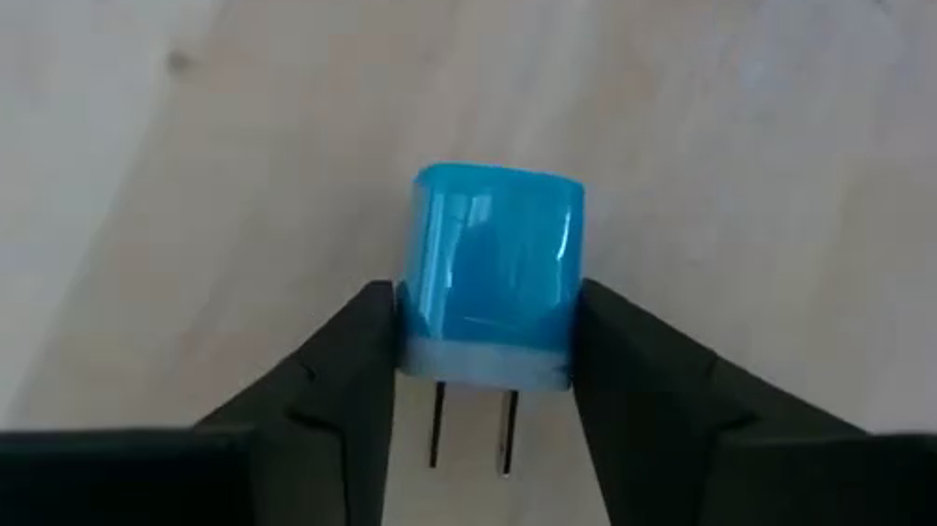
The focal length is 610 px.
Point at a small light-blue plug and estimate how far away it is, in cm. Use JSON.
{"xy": [497, 269], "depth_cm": 9.1}
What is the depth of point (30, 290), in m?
0.12
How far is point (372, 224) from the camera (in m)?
0.12
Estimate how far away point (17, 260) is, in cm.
11.6
